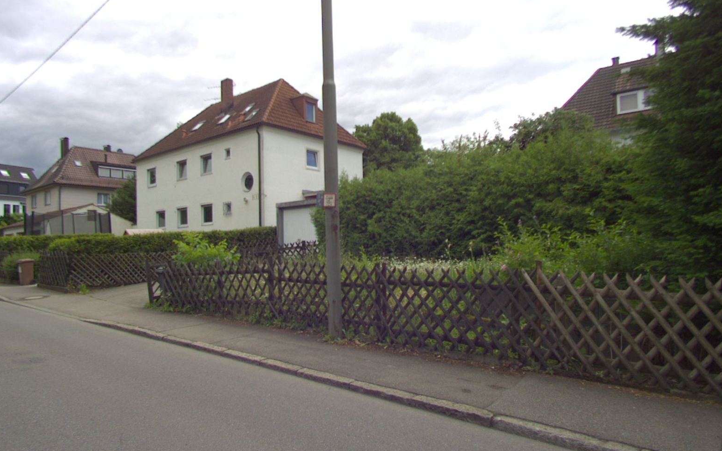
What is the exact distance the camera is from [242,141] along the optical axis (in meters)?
24.2

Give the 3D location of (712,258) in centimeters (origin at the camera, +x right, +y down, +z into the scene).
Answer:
(312, 28, 439)

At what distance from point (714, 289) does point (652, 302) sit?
1.89 ft

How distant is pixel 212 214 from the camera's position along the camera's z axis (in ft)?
92.8

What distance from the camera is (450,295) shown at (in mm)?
6707

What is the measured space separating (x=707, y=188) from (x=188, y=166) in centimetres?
2624

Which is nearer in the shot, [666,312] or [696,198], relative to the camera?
[666,312]

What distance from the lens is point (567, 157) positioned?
29.8ft

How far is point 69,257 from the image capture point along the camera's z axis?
45.4 feet

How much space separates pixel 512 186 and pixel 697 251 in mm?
5267

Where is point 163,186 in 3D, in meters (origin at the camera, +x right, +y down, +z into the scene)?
(-12.63, -2.47, 28.80)

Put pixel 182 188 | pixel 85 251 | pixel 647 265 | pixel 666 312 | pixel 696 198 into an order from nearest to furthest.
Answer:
pixel 666 312 → pixel 696 198 → pixel 647 265 → pixel 85 251 → pixel 182 188

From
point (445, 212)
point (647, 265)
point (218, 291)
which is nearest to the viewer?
point (647, 265)

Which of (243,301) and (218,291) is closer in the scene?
(243,301)

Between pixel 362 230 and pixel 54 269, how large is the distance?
1004 cm

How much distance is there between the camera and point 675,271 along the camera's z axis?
5386mm

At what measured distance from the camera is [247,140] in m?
23.9

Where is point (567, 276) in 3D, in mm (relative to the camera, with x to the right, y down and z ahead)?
(2135, 516, 5009)

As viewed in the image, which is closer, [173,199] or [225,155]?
[225,155]

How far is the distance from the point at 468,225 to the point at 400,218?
172cm

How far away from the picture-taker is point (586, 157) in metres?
9.06

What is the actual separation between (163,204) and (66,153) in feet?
77.4

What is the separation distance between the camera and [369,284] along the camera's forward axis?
6542mm
